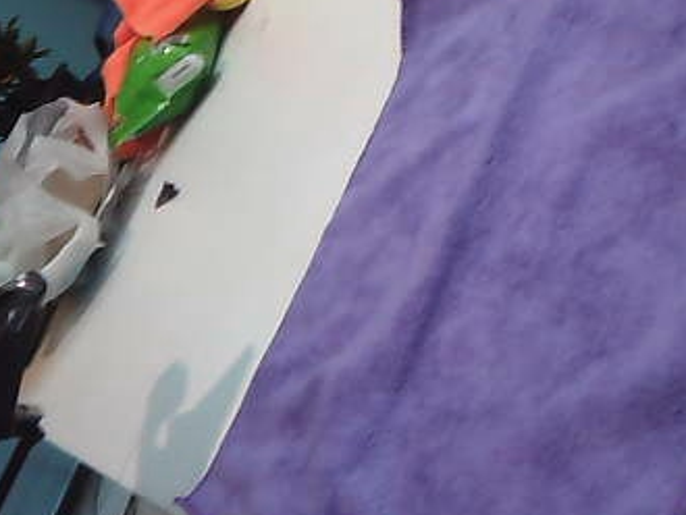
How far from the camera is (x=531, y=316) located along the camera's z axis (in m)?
0.317

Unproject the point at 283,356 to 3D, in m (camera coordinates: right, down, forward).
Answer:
(-0.029, 0.048, 0.472)

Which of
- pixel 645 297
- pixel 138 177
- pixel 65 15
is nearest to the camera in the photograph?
pixel 645 297

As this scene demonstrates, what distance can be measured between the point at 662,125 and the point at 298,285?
0.801 ft

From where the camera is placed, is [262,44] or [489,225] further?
[262,44]

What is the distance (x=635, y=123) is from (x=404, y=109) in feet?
0.615

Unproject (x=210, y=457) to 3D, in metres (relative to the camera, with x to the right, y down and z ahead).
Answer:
(-0.067, 0.102, 0.494)

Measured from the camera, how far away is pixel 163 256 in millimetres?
768

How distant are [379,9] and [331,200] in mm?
155

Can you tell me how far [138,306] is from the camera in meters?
0.763

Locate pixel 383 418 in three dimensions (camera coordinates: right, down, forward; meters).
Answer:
(0.015, 0.061, 0.365)

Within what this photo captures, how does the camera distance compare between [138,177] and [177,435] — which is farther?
[138,177]

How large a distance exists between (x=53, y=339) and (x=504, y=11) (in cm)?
68.5

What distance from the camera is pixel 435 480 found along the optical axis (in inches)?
12.71

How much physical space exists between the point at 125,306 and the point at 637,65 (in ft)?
1.827

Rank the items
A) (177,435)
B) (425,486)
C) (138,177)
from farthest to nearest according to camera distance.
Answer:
(138,177), (177,435), (425,486)

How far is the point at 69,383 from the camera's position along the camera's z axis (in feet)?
2.723

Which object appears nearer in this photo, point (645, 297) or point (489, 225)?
point (645, 297)

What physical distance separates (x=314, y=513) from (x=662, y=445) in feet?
0.532

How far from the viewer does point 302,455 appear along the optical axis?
1.327 feet

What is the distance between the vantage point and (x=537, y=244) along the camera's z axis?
0.332m

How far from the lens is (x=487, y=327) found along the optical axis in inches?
13.24

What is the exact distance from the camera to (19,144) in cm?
93.7
